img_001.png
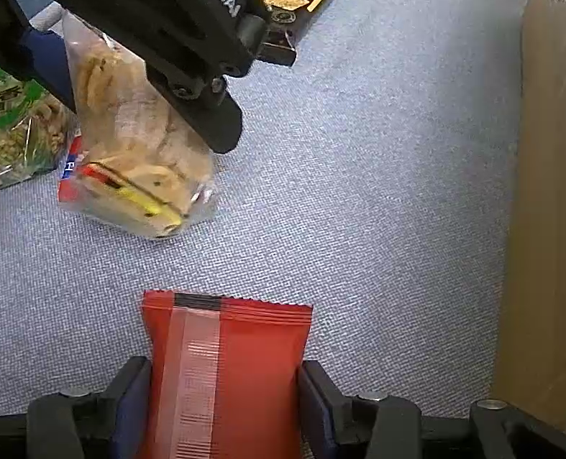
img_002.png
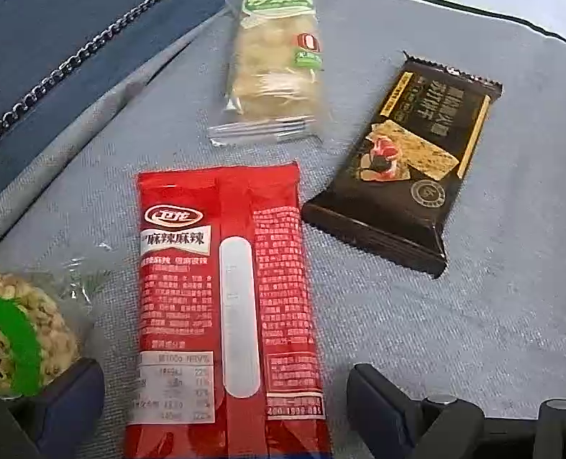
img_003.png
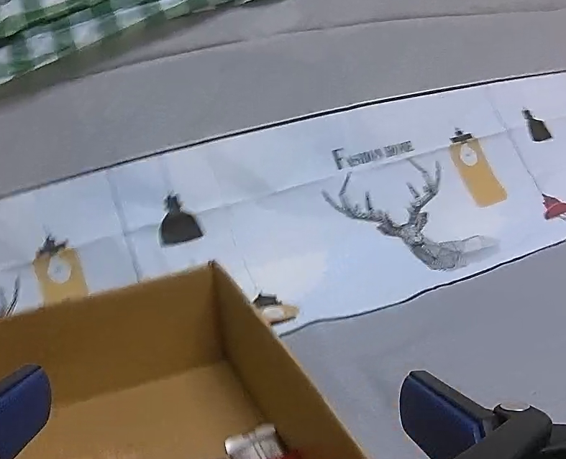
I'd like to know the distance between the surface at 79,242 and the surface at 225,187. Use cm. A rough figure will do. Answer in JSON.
{"estimate_cm": 20}
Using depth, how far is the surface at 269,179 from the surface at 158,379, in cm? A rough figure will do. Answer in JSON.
{"estimate_cm": 33}
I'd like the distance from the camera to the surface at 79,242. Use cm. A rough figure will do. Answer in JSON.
{"estimate_cm": 64}
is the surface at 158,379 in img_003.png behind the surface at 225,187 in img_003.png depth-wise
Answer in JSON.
{"estimate": false}
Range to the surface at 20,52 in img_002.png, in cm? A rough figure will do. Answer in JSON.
{"estimate_cm": 18}
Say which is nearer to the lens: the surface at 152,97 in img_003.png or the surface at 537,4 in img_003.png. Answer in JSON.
{"estimate": "surface at 152,97 in img_003.png"}
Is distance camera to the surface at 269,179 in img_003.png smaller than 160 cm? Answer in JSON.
{"estimate": true}
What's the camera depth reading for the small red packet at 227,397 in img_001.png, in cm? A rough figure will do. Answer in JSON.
{"estimate_cm": 13}
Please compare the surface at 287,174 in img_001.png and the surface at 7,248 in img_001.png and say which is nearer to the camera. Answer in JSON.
{"estimate": "surface at 7,248 in img_001.png"}
